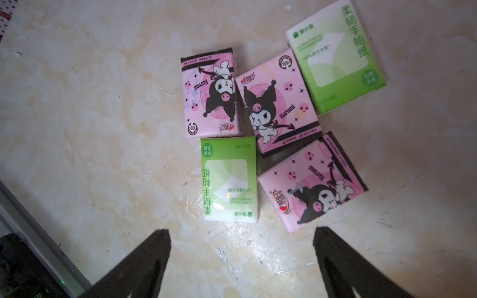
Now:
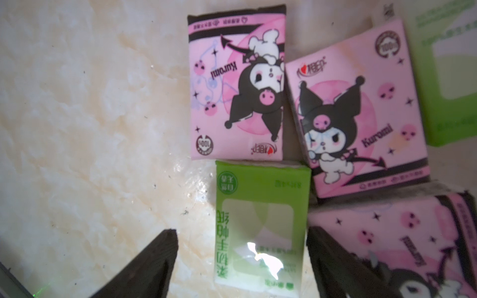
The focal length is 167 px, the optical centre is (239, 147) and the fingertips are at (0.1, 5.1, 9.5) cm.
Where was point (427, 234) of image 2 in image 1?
[319, 160]
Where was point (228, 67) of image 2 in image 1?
[203, 83]
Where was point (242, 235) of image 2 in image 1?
[218, 183]
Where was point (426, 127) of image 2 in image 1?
[314, 104]
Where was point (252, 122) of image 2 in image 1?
[218, 112]
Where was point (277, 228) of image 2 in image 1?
[238, 175]
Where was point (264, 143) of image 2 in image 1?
[226, 123]
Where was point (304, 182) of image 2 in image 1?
[251, 144]
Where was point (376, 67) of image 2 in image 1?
[281, 74]
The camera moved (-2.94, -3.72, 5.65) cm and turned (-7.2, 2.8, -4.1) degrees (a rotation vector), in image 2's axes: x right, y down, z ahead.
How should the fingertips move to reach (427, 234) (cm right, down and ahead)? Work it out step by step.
Same point in image 1: (319, 160)
Lens distortion: small
Without the rotation = (319, 160) rotated by (7.2, -2.8, 4.1) degrees = (309, 144)
Shift in x = 309 - 427 = -118 px
Pixels from centre = 309 - 239 = 70 px
Depth = (focal length * move right - pixels from centre * move ahead) / shift = (167 * (-2.94) - 70 * 5.65) / (-118) = (-490.98 - 395.5) / (-118) = -886.48 / (-118) = 7.5 cm
Right of the camera: about 8.5 cm
Down from the camera: about 3.7 cm
From the fingertips = (right, down, depth) - fingertips = (8.5, 3.7, 7.5) - (0.1, 5.1, 9.5) = (8.4, -1.4, -2.0) cm
If I closed now, would that point be between the fingertips? no
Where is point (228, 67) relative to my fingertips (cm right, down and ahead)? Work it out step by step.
Same point in image 1: (203, 83)
Lens distortion: small
Without the rotation = (203, 83) rotated by (7.2, -2.8, 4.1) degrees = (198, 54)
Shift in x = 198 - 228 = -30 px
Pixels from centre = 198 - 239 = -41 px
Depth = (focal length * move right - pixels from centre * move ahead) / shift = (167 * (-2.94) - (-41) * 5.65) / (-30) = (-490.98 - (-231.65)) / (-30) = -259.33 / (-30) = 8.6 cm
Right of the camera: about -0.5 cm
Down from the camera: about -3.8 cm
From the fingertips = (right, down, depth) - fingertips = (-0.5, -3.8, 8.6) - (0.1, 5.1, 9.5) = (-0.6, -8.9, -0.9) cm
If I closed now, would that point be between the fingertips? no
